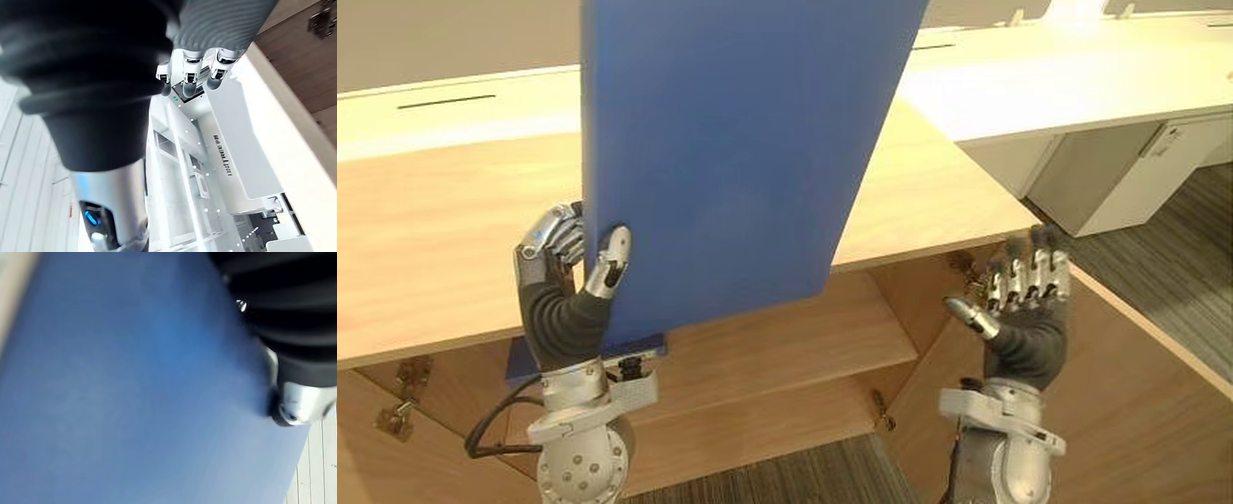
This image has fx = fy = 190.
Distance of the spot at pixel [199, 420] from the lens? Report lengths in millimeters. 76 mm
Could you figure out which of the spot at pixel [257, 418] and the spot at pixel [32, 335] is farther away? The spot at pixel [257, 418]
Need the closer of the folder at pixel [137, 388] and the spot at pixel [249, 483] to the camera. The folder at pixel [137, 388]
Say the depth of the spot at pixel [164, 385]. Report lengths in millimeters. 64 mm
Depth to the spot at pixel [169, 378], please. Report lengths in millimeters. 65 mm
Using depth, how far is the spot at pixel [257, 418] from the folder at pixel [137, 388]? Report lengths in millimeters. 82 mm
